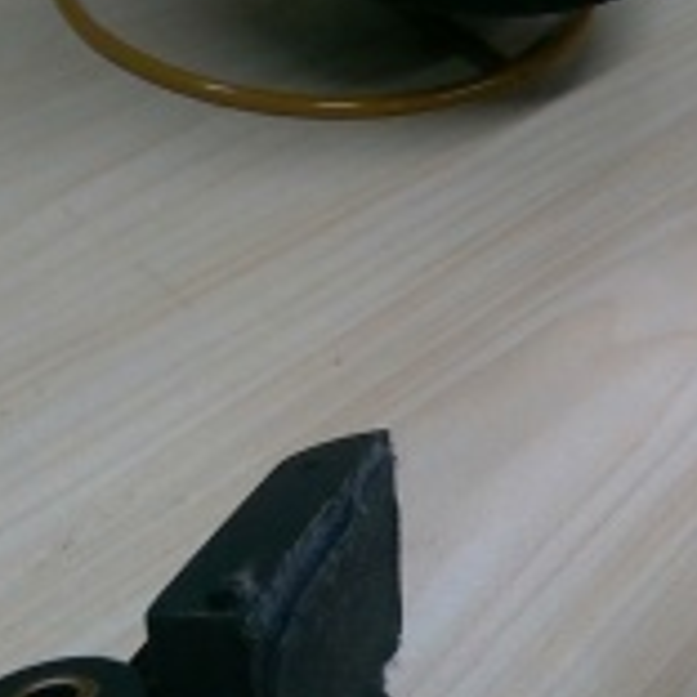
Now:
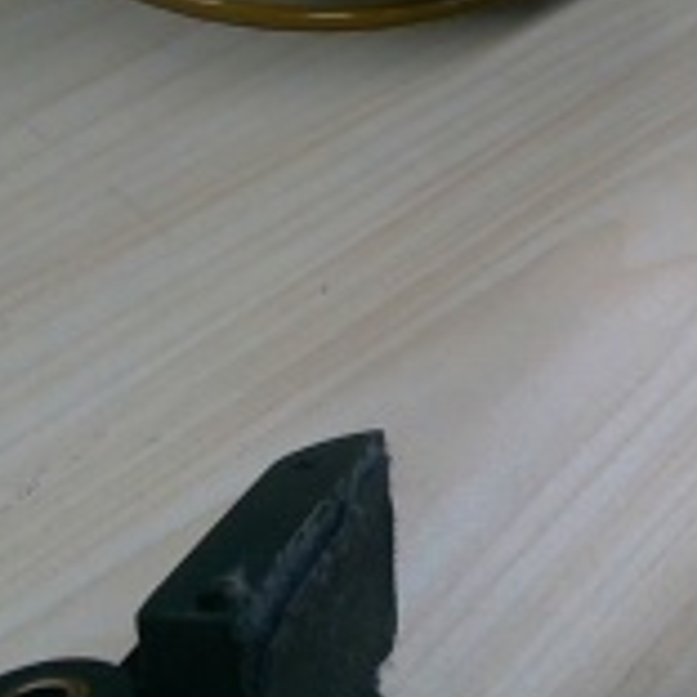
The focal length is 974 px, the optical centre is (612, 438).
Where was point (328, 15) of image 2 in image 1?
[340, 104]
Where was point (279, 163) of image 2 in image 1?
[295, 241]
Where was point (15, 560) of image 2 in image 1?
[51, 613]
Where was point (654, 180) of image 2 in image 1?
[642, 261]
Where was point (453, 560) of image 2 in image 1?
[460, 615]
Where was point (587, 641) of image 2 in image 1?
[584, 690]
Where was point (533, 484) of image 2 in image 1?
[534, 544]
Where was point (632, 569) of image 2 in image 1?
[625, 623]
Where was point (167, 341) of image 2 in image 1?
[192, 408]
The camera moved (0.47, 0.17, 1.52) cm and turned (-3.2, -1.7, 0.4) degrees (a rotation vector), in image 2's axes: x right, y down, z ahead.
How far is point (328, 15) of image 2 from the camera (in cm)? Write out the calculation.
In image 1: (340, 104)
Lens distortion: small
Without the rotation = (340, 104) rotated by (3.2, 1.7, -0.4) degrees = (363, 47)
Parallax in x = 363 - 328 = 35 px
Pixels from centre = 363 - 612 = -249 px
Depth = (focal length × move right - pixels from centre × move ahead) / parallax = (974 × 0.47 - (-249) × 1.52) / 35 = (457.78 - (-378.48)) / 35 = 836.26 / 35 = 23.9 cm
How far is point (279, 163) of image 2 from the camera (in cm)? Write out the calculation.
In image 1: (295, 241)
Lens distortion: small
Without the rotation = (295, 241) rotated by (3.2, 1.7, -0.4) degrees = (321, 188)
Parallax in x = 321 - 279 = 42 px
Pixels from centre = 321 - 612 = -291 px
Depth = (focal length × move right - pixels from centre × move ahead) / parallax = (974 × 0.47 - (-291) × 1.52) / 42 = (457.78 - (-442.32)) / 42 = 900.1 / 42 = 21.4 cm
